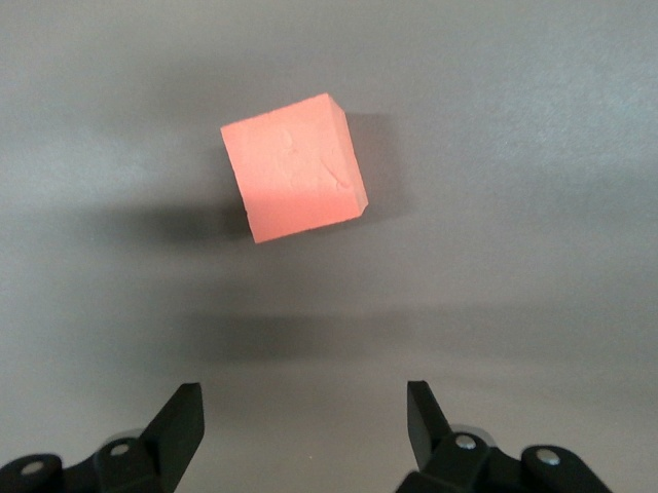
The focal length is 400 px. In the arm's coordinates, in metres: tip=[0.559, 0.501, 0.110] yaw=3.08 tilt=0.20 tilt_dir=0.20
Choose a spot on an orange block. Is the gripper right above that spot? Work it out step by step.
Orange block: pixel (291, 153)
Spot straight below the gripper: (345, 307)
Error right in the picture ≈ -0.017 m
Error up in the picture ≈ 0.099 m
Picture right, in the arm's axes = (cos(yaw), sin(yaw)) = (cos(3.08), sin(3.08)) = (-0.998, 0.062)
Picture up, in the arm's axes = (-sin(yaw), cos(yaw)) = (-0.062, -0.998)
Move = error right * picture right + error up * picture up = -0.017 * (-0.998, 0.062) + 0.099 * (-0.062, -0.998) = (0.011, -0.100) m
New position = tip + move = (0.559, 0.501) + (0.011, -0.100) = (0.570, 0.401) m
Distance to move = sqrt(0.011^2 + (-0.100)^2) = 0.101 m
Lined up (within 0.02 m)? 0.101 >= 0.02, so no
